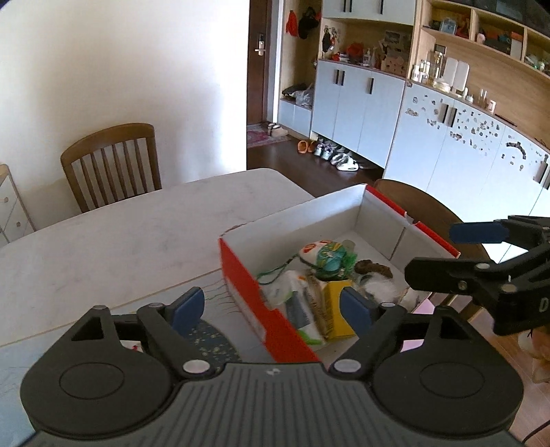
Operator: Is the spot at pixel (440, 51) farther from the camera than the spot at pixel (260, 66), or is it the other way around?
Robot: spot at pixel (260, 66)
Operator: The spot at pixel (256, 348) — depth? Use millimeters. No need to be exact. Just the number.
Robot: 304
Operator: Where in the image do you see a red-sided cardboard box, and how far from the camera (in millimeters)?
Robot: (240, 275), 287 millimeters
